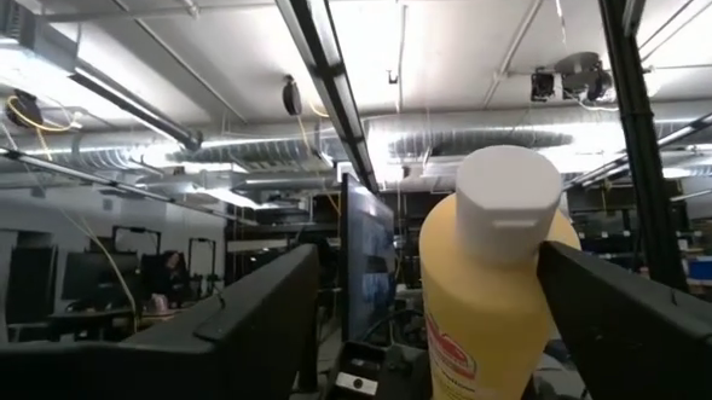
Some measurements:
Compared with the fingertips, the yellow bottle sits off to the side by 1.5 centimeters right.
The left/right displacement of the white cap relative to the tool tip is 2.1 centimeters right.
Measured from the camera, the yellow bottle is 9.9 centimeters away.
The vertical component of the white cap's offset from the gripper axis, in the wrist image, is 2.3 centimeters up.
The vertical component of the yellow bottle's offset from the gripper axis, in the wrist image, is 1.2 centimeters up.
